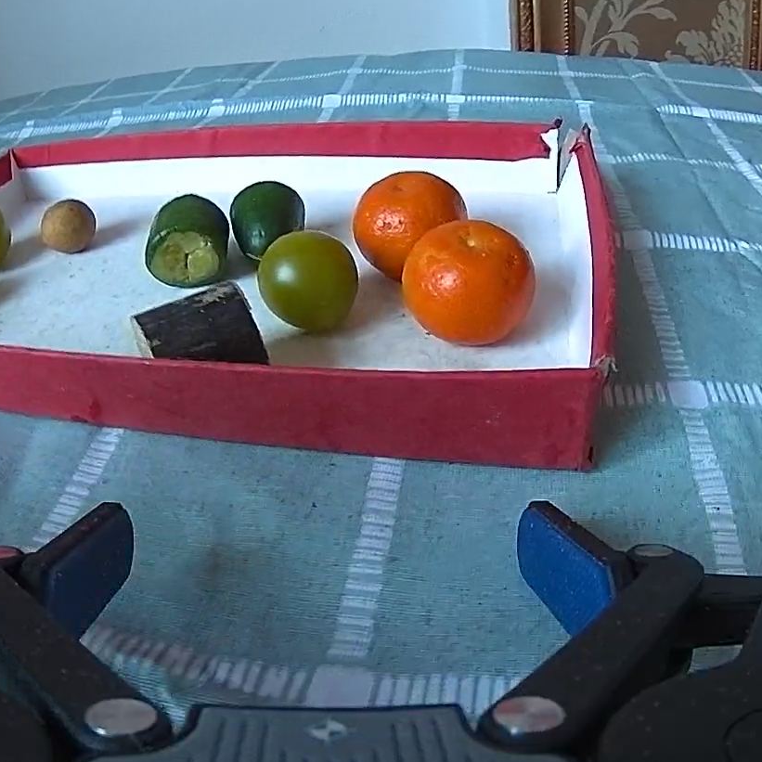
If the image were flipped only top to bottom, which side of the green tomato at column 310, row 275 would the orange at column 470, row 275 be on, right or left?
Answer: right
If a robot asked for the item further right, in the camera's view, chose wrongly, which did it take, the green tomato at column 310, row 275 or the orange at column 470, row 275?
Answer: the green tomato
